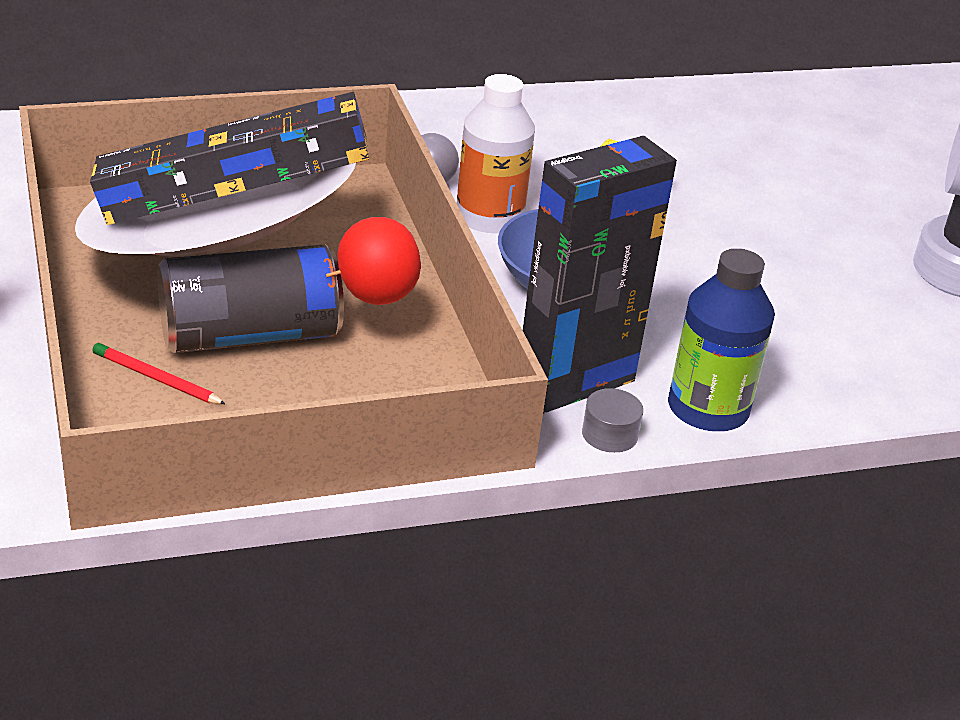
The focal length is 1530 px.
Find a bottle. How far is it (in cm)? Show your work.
Location: (723, 345)
Edges: (701, 428), (746, 250)
Apparent span = √((746 − 701)² + (428 − 250)²) = 184 px
True span ≈ 13.0 cm
Depth = focal length × true span / apparent span = 1530 × 13.0 / 184 = 108.1 cm
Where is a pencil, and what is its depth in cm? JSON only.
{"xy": [156, 374], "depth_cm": 104.6}
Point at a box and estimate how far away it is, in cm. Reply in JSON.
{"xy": [595, 265], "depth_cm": 100.5}
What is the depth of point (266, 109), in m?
1.245
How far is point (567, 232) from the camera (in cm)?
97.5
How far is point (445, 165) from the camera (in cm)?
126.2
